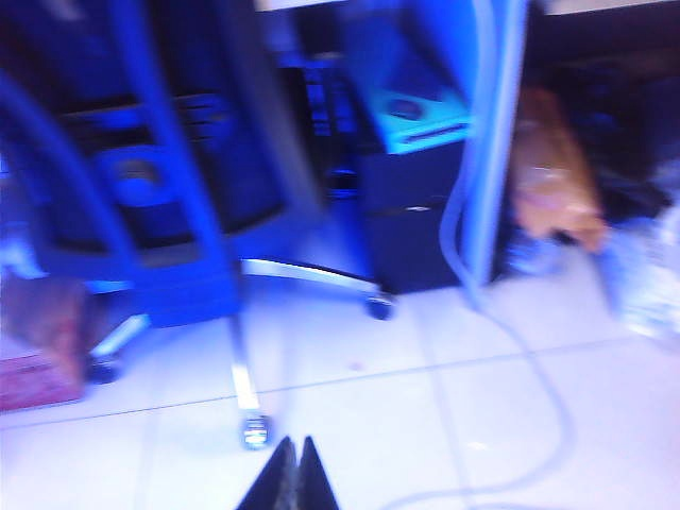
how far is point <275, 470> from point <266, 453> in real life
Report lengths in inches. About 34.4 in
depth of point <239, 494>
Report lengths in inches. About 33.0 in
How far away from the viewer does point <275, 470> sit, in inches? About 3.4 in
